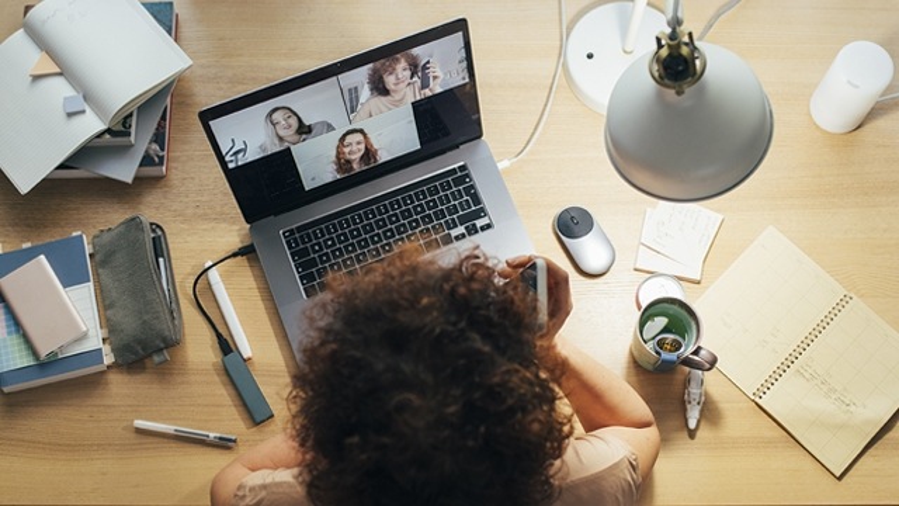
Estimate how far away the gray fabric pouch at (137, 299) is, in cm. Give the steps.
Edges: (130, 216), (158, 359)
Physical span across the line of sight ~ 19.6 cm
Span in the image = sqrt((158 - 130)**2 + (359 - 216)**2) = 146 px
Focal length ~ 910 px
Depth = focal length * physical span / span in the image = 910 * 19.6 / 146 = 122.2 cm
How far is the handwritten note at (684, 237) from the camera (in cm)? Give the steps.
Edges: (641, 227), (713, 242)
Physical span across the line of sight ~ 10.3 cm
Span in the image = sqrt((713 - 641)**2 + (242 - 227)**2) = 74 px
Depth = focal length * physical span / span in the image = 910 * 10.3 / 74 = 126.7 cm
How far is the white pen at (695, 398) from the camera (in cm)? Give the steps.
Edges: (693, 369), (693, 433)
Physical span across the line of sight ~ 8.3 cm
Span in the image = 433 - 369 = 64 px
Depth = focal length * physical span / span in the image = 910 * 8.3 / 64 = 118.0 cm
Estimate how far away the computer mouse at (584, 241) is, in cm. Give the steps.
Edges: (564, 208), (605, 274)
Physical span across the line of sight ~ 10.7 cm
Span in the image = sqrt((605 - 564)**2 + (274 - 208)**2) = 78 px
Depth = focal length * physical span / span in the image = 910 * 10.7 / 78 = 124.8 cm
